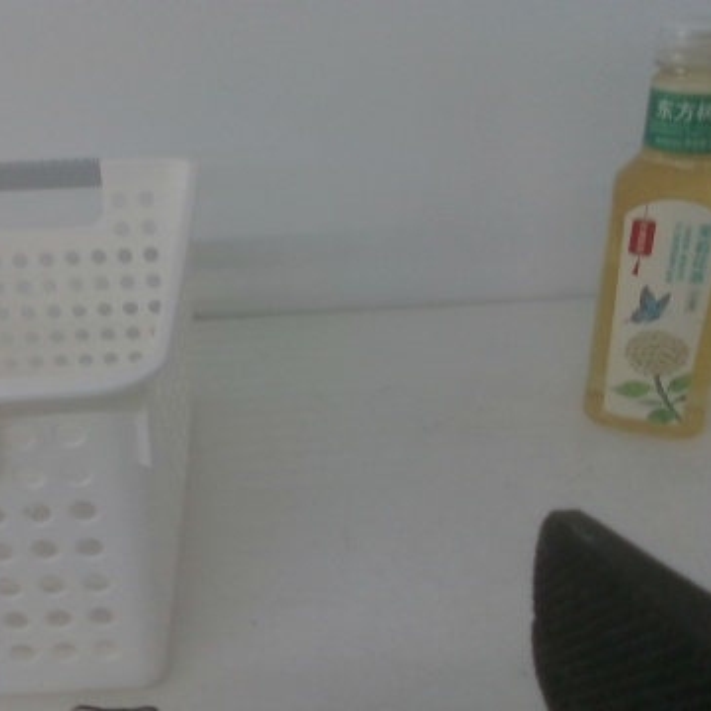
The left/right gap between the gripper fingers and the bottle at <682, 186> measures 20.2 centimetres right.
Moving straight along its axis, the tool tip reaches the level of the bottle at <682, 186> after 30.9 centimetres.
